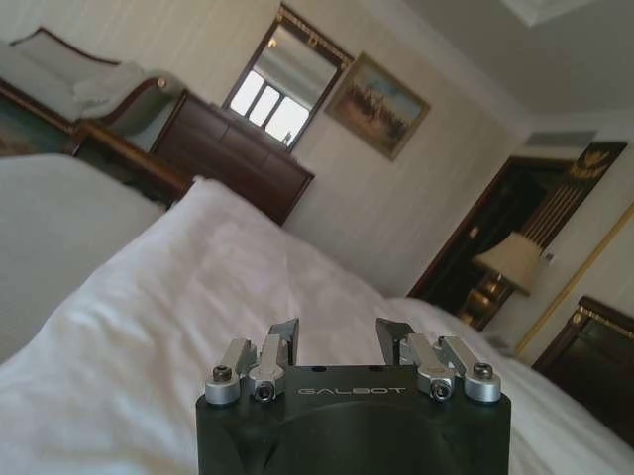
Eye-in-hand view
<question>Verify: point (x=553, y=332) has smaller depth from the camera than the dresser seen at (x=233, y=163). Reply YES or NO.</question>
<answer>YES</answer>
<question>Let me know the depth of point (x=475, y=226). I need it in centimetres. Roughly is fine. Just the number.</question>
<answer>374</answer>
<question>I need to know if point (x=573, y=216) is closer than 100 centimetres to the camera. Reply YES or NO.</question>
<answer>NO</answer>
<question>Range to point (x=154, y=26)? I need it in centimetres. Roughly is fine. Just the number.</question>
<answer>306</answer>
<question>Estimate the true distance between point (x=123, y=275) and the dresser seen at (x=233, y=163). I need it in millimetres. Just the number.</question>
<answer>2491</answer>
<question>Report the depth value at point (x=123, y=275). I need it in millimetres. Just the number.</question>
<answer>581</answer>
